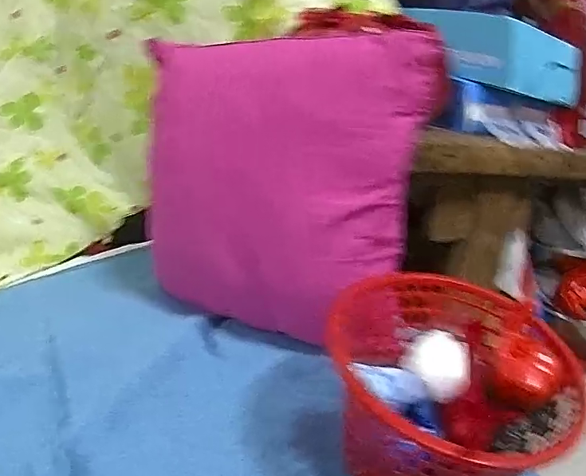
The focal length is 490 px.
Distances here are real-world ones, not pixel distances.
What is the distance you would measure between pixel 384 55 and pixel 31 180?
805 mm

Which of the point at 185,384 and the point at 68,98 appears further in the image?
the point at 68,98

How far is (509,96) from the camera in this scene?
709mm

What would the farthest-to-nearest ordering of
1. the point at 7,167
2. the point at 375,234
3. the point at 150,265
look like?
1. the point at 7,167
2. the point at 150,265
3. the point at 375,234

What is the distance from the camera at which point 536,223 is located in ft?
4.085

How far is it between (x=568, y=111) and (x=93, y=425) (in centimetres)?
89.4

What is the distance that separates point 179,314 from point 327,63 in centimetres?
38.1

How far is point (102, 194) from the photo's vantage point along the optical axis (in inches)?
39.17

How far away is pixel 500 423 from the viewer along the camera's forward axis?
375mm

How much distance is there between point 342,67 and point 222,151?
0.548 ft

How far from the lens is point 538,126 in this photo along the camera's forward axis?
0.749m

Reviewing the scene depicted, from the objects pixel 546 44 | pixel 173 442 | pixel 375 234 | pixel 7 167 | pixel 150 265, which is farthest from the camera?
pixel 7 167

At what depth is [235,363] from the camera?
0.560 m

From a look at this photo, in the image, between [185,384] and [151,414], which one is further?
[185,384]

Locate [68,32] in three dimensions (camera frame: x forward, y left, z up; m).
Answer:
(0.904, 0.436, 0.465)

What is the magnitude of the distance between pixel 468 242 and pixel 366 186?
0.998 ft

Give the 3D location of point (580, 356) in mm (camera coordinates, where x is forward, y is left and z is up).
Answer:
(1267, -883, -287)

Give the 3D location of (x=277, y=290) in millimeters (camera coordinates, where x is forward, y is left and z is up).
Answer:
(543, 17, -58)

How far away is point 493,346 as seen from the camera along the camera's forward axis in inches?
17.04

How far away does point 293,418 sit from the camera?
1.576 feet

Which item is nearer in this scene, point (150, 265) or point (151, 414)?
point (151, 414)

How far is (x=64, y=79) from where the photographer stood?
969 millimetres

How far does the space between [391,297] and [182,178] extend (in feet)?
0.936
